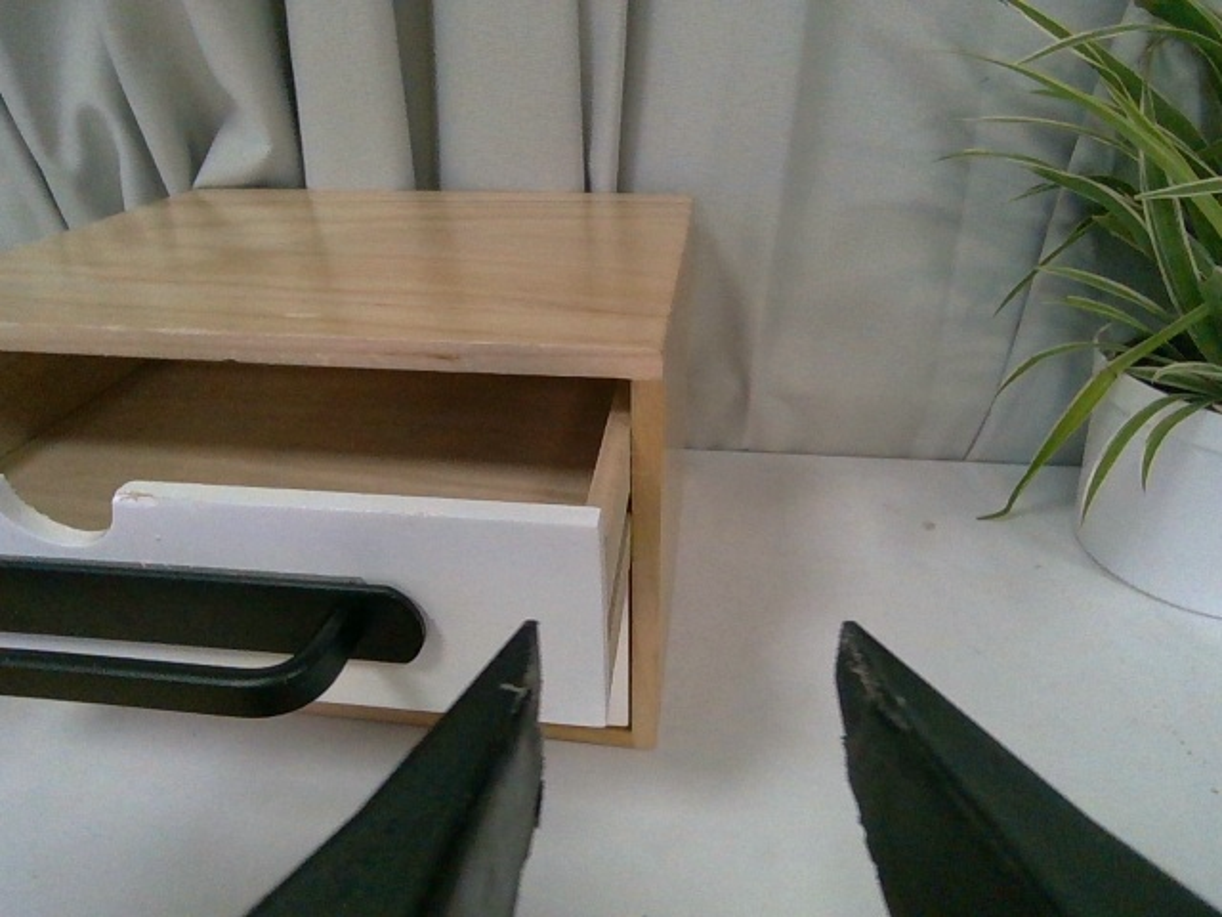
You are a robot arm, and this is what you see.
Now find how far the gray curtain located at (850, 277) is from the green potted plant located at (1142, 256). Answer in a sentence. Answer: Measured point to point, the green potted plant located at (1142, 256) and the gray curtain located at (850, 277) are 171 mm apart.
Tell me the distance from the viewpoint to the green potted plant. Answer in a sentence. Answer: The green potted plant lies at roughly 451 mm from the camera.
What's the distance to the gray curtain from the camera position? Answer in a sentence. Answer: From the lens, the gray curtain is about 532 mm away.
